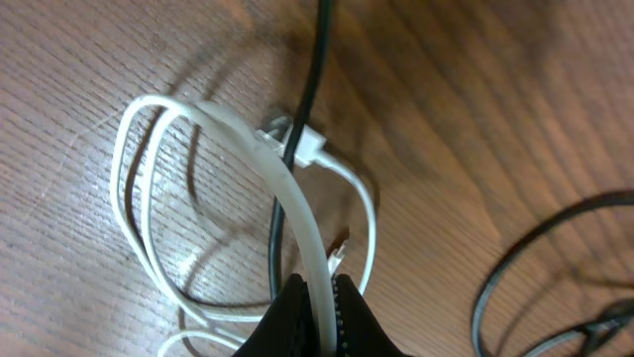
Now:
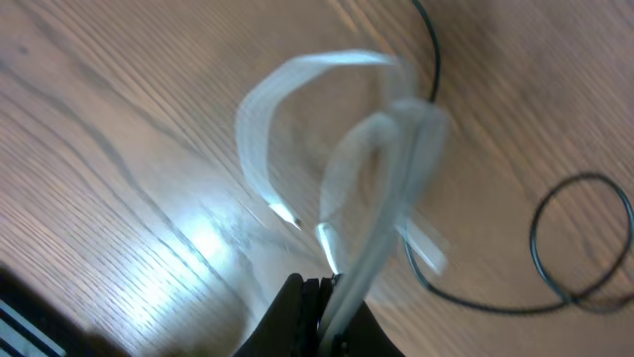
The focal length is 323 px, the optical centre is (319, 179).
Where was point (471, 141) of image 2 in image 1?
[413, 162]
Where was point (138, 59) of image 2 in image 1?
out of view
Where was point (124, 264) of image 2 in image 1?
out of view
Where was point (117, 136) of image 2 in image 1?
out of view
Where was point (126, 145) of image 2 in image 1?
out of view
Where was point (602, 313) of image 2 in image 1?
out of view
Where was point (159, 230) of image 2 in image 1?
out of view
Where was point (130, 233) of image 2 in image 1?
out of view
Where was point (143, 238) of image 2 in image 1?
out of view
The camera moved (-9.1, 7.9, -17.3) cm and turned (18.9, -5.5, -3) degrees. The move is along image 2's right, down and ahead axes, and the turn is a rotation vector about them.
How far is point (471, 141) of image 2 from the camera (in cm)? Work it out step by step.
In image 1: (413, 162)
Lens distortion: small
Without the rotation = (413, 162) rotated by (-18.9, 5.5, 3) degrees = (451, 279)
Parallax in y = 279 - 141 = 138 px
Pixels from centre = 279 - 179 = 100 px
Depth = (focal length * move down - pixels from centre * move ahead) / parallax = (323 * 7.9 - 100 * (-17.3)) / 138 = (2551.7 - (-1730)) / 138 = 4281.7 / 138 = 31.0 cm
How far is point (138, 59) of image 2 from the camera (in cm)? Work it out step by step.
In image 1: out of view, so can't triangulate
Depth: about 29.4 cm
